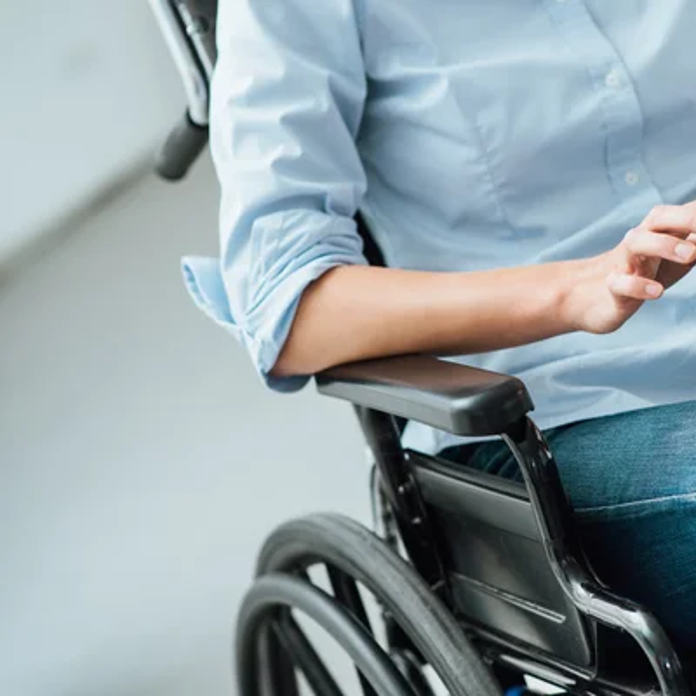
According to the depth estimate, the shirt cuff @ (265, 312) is 1.46 m from the camera.
